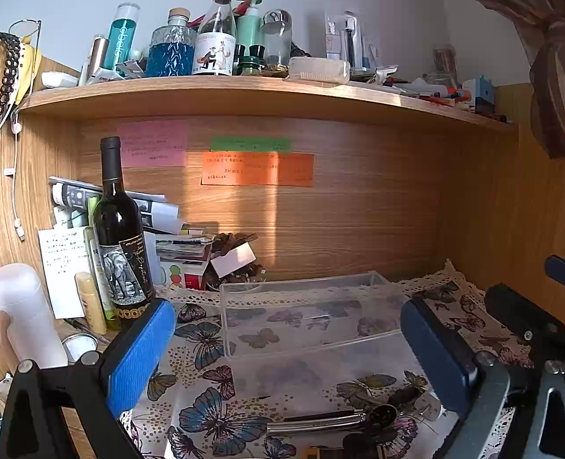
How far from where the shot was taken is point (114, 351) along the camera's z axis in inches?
2.66

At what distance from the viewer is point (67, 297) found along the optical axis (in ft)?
1.045

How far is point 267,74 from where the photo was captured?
0.857ft

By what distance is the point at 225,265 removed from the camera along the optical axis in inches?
17.37

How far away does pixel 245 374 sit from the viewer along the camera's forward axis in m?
0.295

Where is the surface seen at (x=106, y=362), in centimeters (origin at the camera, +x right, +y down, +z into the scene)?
(-5.3, 4.0, 6.2)

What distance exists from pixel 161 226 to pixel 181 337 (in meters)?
0.163

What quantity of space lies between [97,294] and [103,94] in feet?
0.905

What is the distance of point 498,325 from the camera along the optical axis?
0.350m

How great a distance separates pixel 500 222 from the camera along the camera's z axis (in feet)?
1.217

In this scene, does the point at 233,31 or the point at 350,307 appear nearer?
the point at 233,31

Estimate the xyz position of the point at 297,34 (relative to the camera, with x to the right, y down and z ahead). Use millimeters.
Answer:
(27, -381, 432)

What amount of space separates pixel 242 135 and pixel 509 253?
0.520m

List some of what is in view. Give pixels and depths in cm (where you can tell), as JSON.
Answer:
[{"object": "butterfly cloth", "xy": [209, 406], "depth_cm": 24.0}, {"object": "metal strainer spoon", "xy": [332, 419], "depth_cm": 23.0}, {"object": "clear plastic box", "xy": [310, 317]}, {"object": "shelf", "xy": [243, 97]}, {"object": "white cylinder", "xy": [23, 313]}, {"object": "dark wine bottle", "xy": [123, 242], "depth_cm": 29.3}]

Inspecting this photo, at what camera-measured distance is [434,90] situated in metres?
0.295

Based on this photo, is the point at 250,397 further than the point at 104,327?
No

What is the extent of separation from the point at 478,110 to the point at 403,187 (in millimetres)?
234

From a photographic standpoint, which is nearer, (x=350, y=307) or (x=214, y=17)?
(x=214, y=17)
